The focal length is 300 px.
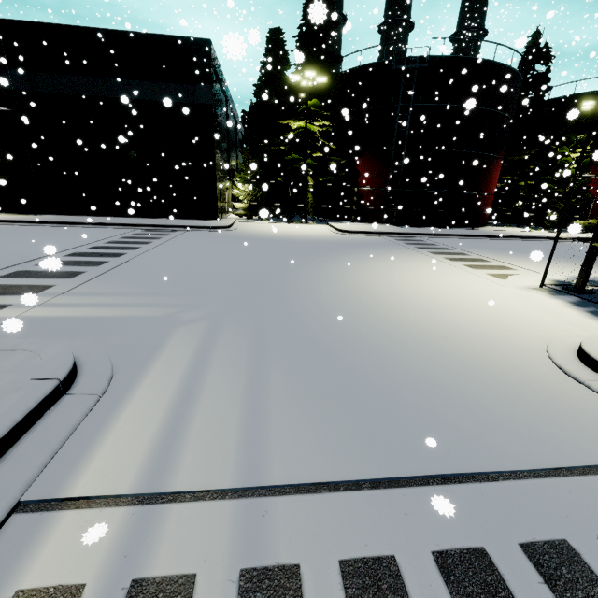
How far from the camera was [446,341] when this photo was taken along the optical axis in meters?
5.45

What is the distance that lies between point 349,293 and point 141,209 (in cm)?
1972

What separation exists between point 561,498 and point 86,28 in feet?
90.9

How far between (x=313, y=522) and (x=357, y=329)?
3.76 meters

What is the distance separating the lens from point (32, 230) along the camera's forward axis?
15805 millimetres

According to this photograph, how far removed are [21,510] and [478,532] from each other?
364cm

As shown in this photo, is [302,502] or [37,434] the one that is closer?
[302,502]

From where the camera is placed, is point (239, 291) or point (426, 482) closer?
point (426, 482)

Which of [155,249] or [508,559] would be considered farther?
[155,249]

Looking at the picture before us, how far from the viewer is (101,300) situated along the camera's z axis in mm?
6688

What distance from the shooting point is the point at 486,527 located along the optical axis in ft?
7.91

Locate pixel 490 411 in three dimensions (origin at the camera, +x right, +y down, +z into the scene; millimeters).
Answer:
(2358, 1389, 3689)

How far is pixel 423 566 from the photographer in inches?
84.0

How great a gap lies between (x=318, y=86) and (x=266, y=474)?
26.4 m

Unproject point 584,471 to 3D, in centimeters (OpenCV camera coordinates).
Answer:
(282, 171, 296)

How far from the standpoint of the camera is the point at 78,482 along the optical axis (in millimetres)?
2578

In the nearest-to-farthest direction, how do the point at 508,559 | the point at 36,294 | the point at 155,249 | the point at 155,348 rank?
the point at 508,559, the point at 155,348, the point at 36,294, the point at 155,249

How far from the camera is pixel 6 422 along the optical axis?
2.81 m

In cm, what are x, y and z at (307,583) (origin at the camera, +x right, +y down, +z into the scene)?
(6, 192, 201)

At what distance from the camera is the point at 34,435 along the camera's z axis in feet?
9.66

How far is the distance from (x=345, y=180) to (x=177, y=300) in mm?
24268

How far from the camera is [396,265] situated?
448 inches

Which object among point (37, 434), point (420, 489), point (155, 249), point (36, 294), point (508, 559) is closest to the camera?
point (508, 559)
